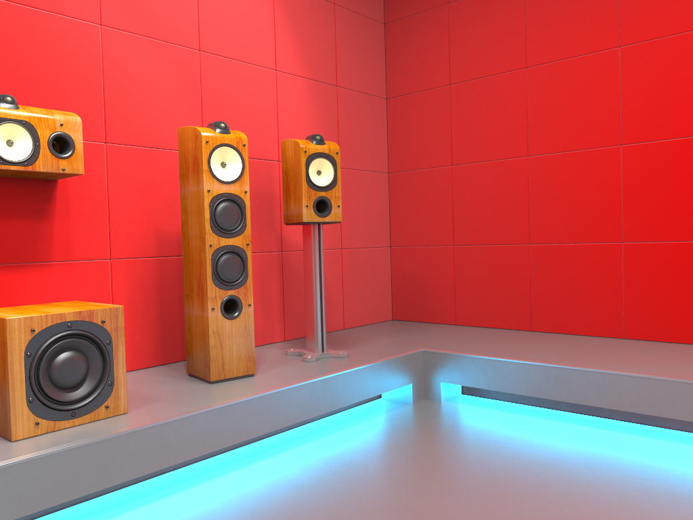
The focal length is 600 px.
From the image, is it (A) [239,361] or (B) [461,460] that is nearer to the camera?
(B) [461,460]

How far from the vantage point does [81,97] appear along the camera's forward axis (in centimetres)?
250

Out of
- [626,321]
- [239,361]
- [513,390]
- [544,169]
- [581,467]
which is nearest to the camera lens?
[581,467]

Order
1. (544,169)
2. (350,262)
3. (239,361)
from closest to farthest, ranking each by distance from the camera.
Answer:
(239,361) < (544,169) < (350,262)

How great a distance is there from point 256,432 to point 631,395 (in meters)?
1.45

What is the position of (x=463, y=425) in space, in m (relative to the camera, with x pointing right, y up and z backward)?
(0.50, -0.71, -2.56)

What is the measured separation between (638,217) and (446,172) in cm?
117

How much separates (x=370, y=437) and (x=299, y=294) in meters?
1.19

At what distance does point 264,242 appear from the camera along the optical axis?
325 cm

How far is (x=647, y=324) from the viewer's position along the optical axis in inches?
120

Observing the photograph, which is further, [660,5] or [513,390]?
[660,5]

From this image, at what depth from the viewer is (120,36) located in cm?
263

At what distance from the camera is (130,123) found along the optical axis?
266 centimetres

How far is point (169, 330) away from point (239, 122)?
113 cm

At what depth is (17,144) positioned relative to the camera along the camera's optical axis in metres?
2.12

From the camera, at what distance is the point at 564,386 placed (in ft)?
8.26

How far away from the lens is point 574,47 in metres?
3.22

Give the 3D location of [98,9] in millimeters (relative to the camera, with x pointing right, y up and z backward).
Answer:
(-1055, 1063, -2552)

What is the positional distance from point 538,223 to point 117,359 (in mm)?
2384

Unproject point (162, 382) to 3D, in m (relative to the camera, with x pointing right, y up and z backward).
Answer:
(-0.75, -0.50, -2.44)

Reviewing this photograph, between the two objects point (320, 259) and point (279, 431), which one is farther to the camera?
point (320, 259)

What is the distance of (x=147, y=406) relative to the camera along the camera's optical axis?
2.07 m

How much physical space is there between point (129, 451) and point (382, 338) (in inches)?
69.4
